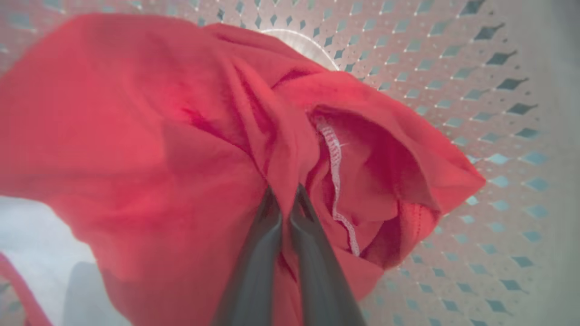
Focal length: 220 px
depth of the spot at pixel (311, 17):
13.5cm
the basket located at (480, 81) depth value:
9.4cm
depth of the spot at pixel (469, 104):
10.3cm
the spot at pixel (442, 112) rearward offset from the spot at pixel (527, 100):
3.3cm
